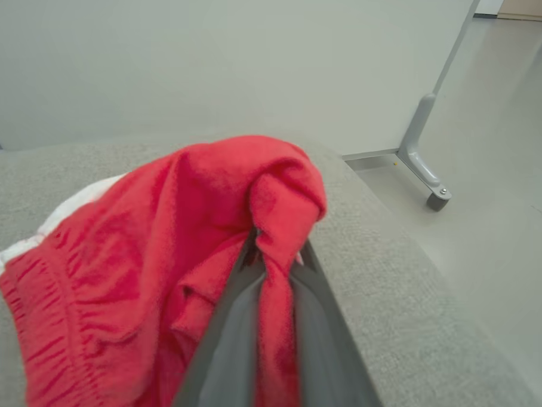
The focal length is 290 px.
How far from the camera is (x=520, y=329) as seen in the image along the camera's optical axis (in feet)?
1.91

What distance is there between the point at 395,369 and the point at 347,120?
670 mm

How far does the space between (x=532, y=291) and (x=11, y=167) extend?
3.048ft

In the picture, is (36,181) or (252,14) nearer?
(36,181)

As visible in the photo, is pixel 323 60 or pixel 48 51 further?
pixel 323 60

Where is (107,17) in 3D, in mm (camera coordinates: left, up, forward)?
(251, 286, 440)

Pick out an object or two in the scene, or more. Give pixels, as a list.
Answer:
- pale floor [540, 200]

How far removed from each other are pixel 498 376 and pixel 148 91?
594 millimetres

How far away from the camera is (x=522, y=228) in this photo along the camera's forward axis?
778 mm

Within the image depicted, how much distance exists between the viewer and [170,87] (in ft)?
1.78

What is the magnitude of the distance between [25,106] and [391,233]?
23.63 inches

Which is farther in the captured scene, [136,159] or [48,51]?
[48,51]

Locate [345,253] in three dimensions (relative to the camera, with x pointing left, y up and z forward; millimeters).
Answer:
(-53, -35, 208)

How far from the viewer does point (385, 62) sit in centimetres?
66.8

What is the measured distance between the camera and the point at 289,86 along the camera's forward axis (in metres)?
0.63

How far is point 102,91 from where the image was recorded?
50.7cm

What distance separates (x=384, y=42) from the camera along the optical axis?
63.5cm

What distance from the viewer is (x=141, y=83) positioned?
52.1 cm
